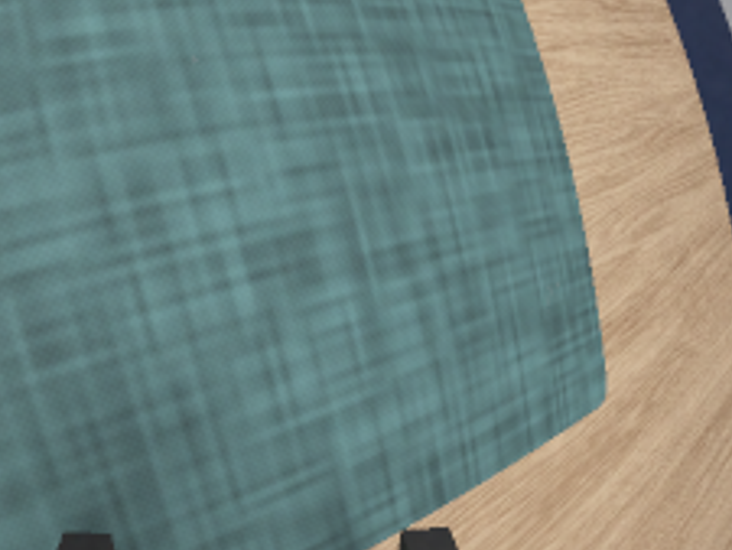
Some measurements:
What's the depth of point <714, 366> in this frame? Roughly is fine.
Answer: About 366 mm
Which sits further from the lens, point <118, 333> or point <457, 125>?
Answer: Point <457, 125>
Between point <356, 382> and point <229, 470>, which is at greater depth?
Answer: Point <356, 382>
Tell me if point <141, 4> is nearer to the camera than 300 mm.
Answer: Yep
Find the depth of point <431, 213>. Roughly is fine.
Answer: About 212 mm
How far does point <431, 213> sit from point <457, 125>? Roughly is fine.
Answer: About 39 mm
